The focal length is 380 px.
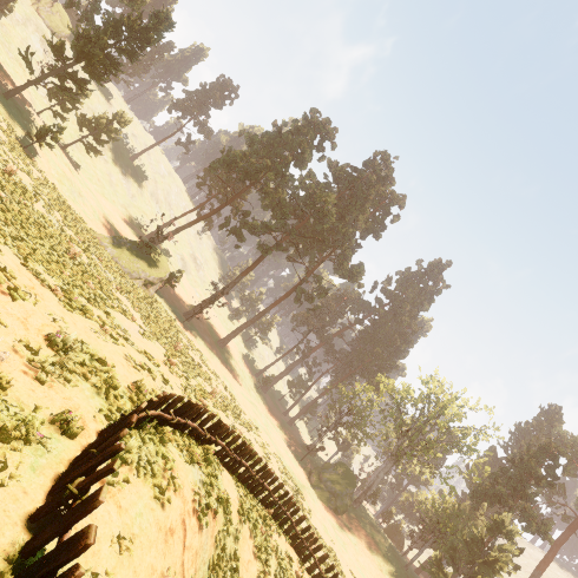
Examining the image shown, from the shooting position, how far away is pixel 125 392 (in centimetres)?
1019

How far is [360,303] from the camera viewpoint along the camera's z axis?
7258cm

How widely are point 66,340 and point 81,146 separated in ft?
185

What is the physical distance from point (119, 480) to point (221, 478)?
6.65 m

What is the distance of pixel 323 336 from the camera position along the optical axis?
7011 cm

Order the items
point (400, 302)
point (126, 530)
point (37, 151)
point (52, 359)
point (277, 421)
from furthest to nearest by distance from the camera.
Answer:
1. point (400, 302)
2. point (277, 421)
3. point (37, 151)
4. point (52, 359)
5. point (126, 530)

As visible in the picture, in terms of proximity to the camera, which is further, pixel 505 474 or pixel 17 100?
pixel 505 474

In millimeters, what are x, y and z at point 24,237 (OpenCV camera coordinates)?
(-10904, -2106, 16182)

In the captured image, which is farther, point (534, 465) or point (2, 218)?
point (534, 465)

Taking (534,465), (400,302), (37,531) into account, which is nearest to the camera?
(37,531)

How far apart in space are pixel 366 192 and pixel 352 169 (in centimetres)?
524

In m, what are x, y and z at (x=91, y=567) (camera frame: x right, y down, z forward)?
(-2.97, 4.23, 5.77)

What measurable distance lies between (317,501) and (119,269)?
31.4 metres

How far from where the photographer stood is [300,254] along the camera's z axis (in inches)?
2110

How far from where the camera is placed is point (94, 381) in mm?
9436

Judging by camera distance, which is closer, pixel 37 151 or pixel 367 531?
pixel 37 151

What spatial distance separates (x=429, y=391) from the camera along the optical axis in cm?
5272

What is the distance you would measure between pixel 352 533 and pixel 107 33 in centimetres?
5612

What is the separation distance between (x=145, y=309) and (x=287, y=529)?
63.6 feet

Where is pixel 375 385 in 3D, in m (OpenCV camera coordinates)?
(15.16, 16.69, 64.43)

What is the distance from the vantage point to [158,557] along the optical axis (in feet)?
25.3

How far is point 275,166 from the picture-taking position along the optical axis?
4557 centimetres

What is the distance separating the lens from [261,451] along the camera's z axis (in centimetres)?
3191
